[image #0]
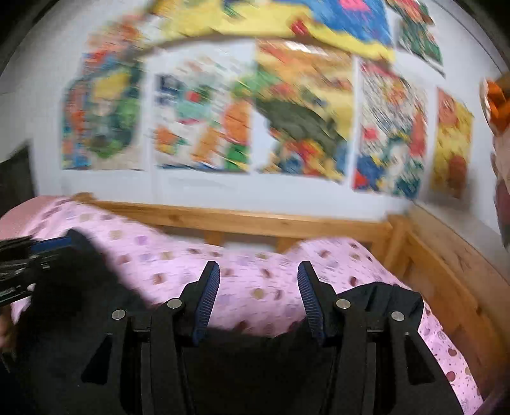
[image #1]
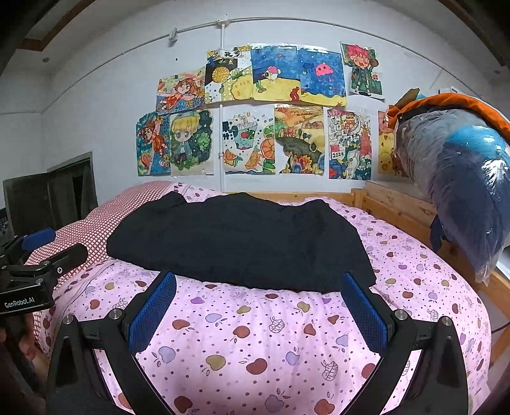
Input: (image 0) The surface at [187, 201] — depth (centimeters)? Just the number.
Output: 53.9
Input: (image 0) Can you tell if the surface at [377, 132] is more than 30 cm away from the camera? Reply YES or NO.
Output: YES
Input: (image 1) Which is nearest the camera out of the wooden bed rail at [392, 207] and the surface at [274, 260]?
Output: surface at [274, 260]
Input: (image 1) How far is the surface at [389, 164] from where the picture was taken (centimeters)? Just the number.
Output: 89.1
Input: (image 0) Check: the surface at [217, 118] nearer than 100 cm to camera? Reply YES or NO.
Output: YES
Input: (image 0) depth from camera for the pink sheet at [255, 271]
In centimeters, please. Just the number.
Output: 29.2
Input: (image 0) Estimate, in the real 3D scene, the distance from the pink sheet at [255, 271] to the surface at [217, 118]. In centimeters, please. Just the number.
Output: 37.2
